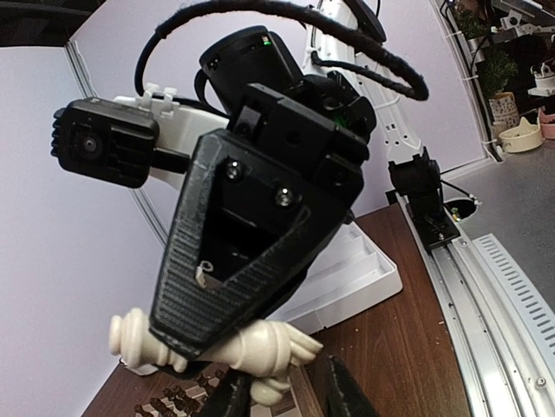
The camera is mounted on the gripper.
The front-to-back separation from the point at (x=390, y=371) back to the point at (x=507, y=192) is 17.1 centimetres.
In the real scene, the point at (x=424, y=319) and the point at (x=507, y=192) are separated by 34.3 centimetres, point to point.
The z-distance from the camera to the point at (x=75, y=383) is 47.6 centimetres.
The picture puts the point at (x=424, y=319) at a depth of 34.0 centimetres.
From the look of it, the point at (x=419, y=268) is 43.5 centimetres from the camera.
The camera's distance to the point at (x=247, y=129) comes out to 12.5 centimetres.
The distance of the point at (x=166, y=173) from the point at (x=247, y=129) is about 5.1 centimetres.
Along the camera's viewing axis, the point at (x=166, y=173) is 14.3 centimetres out.
